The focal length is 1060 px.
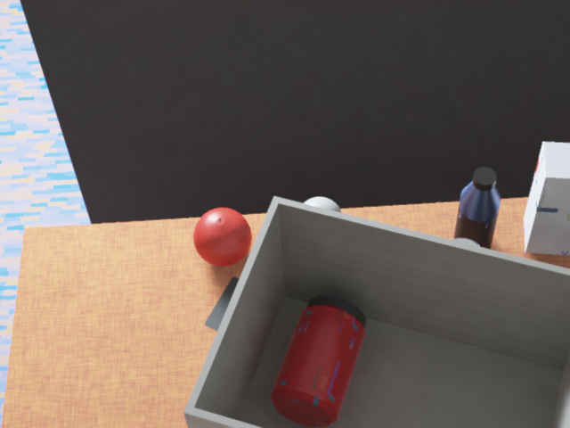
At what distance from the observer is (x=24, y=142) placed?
8.877 feet

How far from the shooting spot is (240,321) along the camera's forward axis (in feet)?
4.097

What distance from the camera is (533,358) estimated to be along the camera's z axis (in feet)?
4.536

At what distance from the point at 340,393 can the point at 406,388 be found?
112 mm

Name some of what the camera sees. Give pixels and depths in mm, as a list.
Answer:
- jar (320, 362): 1306 mm

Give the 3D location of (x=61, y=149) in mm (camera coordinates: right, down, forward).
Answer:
(-567, -163, 2688)

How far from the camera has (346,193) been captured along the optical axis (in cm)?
210.6

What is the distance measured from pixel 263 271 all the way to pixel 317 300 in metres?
0.107

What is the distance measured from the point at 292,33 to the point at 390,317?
0.557 m

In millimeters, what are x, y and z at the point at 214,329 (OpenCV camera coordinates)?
(-96, 157, 1442)

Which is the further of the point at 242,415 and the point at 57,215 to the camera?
the point at 57,215

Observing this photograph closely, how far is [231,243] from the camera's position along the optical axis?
4.749 feet

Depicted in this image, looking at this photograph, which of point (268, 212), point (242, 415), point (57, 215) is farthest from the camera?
point (57, 215)

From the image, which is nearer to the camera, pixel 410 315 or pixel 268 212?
pixel 268 212

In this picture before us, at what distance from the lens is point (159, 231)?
1.541 metres

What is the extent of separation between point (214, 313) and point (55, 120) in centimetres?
143.1

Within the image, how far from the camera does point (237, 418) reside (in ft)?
4.457

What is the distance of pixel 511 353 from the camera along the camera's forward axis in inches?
54.79
